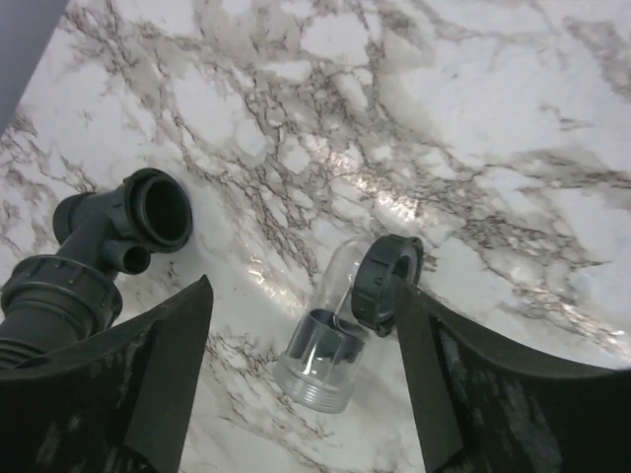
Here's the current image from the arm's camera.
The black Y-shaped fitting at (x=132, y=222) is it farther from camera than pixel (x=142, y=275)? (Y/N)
N
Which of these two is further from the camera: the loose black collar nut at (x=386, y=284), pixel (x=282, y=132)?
Pixel (x=282, y=132), I'd say.
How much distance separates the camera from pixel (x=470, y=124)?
I'd say 273 mm.
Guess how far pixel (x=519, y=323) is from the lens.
It's roughly 265 mm from the lens.
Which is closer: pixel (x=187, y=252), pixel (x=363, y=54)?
Pixel (x=363, y=54) is nearer the lens.
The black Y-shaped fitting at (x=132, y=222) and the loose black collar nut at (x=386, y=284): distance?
About 185 mm.
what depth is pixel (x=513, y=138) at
Estimated at 266 mm.
